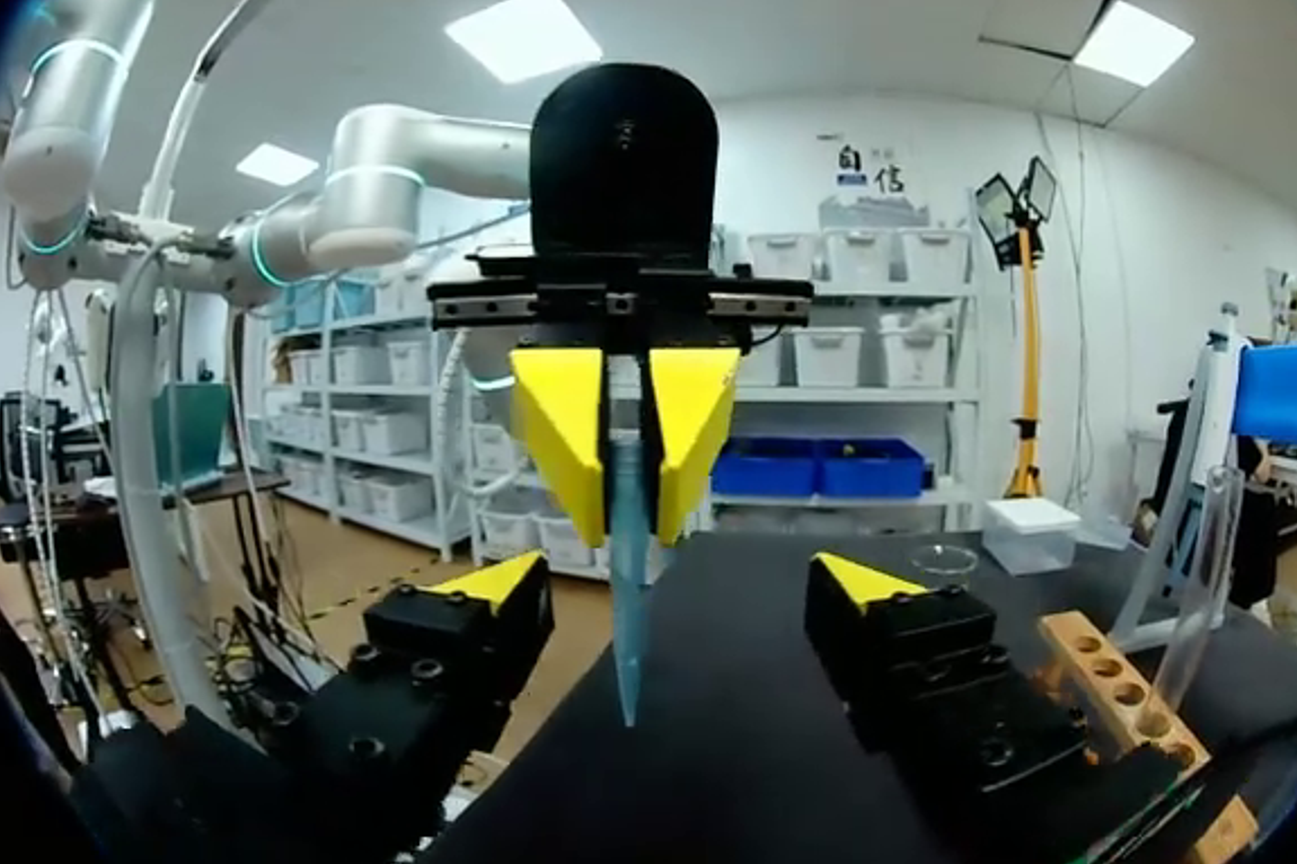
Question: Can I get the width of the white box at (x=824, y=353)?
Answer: Probably around 0.8 feet.

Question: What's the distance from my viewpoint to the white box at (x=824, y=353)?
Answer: About 5.9 feet from the camera.

